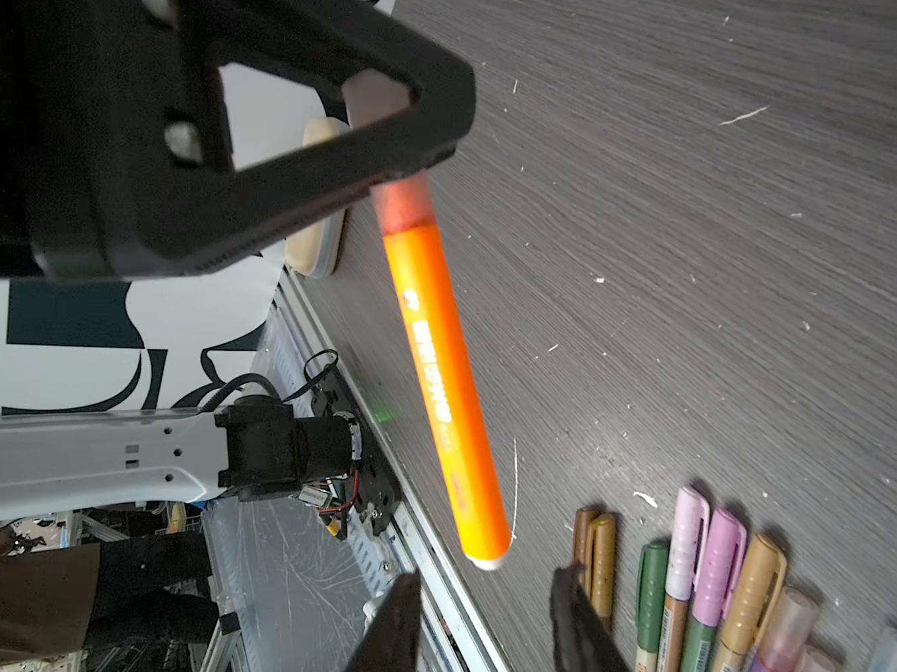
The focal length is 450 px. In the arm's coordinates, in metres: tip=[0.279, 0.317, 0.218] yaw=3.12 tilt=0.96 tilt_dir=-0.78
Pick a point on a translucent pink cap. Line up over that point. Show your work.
Translucent pink cap: pixel (692, 505)
Spot straight below the gripper: (762, 479)
Offset right in the picture ≈ -0.033 m
Offset up in the picture ≈ -0.016 m
Picture right, in the arm's axes = (cos(yaw), sin(yaw)) = (cos(3.12), sin(3.12)) = (-1.000, 0.022)
Picture up, in the arm's axes = (-sin(yaw), cos(yaw)) = (-0.022, -1.000)
Move = offset right × picture right + offset up × picture up = -0.033 × (-1.000, 0.022) + (-0.016) × (-0.022, -1.000) = (0.033, 0.015) m
Goal = tip + move = (0.279, 0.317) + (0.033, 0.015) = (0.312, 0.332) m
Distance to move = √(0.033² + 0.015²) = 0.036 m
Lined up before moving (within 0.02 m)? 0.036 ≥ 0.02, so no
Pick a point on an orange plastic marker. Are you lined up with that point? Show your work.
Orange plastic marker: pixel (375, 95)
Spot straight below the gripper: (762, 479)
Offset right in the picture ≈ -0.017 m
Offset up in the picture ≈ 0.105 m
Picture right, in the arm's axes = (cos(yaw), sin(yaw)) = (cos(3.12), sin(3.12)) = (-1.000, 0.022)
Picture up, in the arm's axes = (-sin(yaw), cos(yaw)) = (-0.022, -1.000)
Move = offset right × picture right + offset up × picture up = -0.017 × (-1.000, 0.022) + 0.105 × (-0.022, -1.000) = (0.015, -0.105) m
Goal = tip + move = (0.279, 0.317) + (0.015, -0.105) = (0.294, 0.212) m
Distance to move = √(0.015² + (-0.105)²) = 0.106 m
Lined up (within 0.02 m)? 0.106 ≥ 0.02, so no
